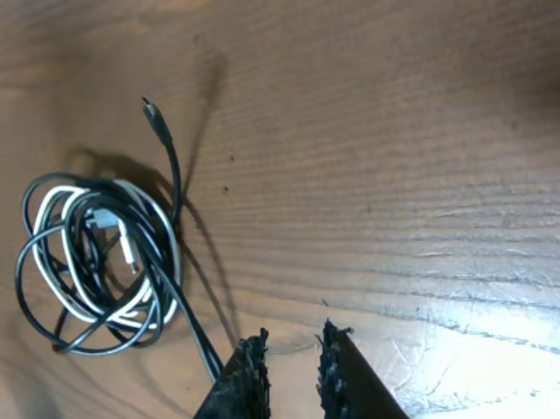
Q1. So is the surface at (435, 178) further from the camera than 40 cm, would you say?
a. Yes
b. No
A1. b

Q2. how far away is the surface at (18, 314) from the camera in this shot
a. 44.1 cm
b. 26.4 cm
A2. a

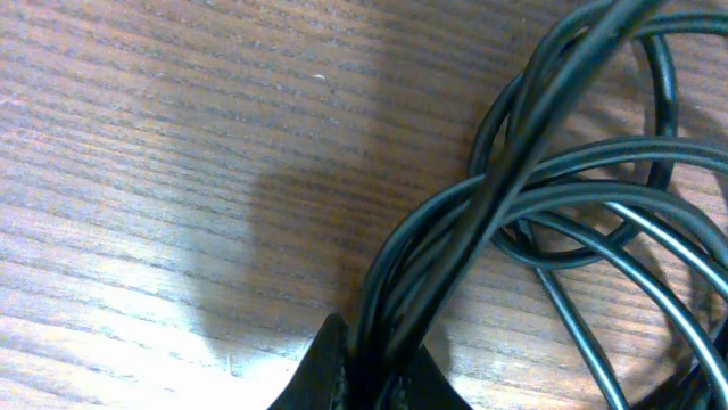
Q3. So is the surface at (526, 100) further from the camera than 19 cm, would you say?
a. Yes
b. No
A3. b

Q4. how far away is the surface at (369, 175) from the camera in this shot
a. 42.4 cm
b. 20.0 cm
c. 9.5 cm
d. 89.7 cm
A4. c

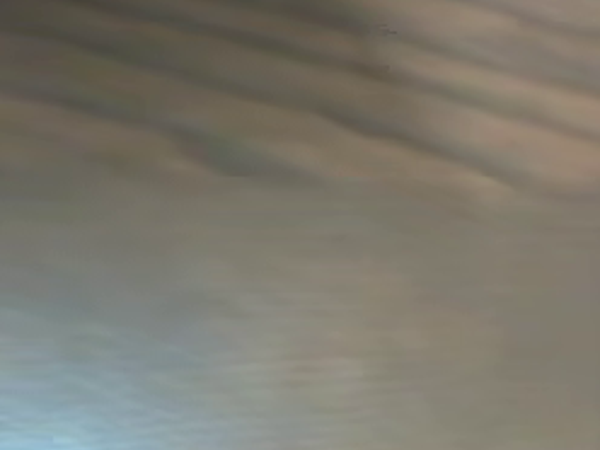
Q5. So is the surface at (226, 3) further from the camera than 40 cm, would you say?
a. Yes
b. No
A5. b

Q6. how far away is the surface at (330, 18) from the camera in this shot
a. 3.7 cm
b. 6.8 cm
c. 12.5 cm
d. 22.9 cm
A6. d

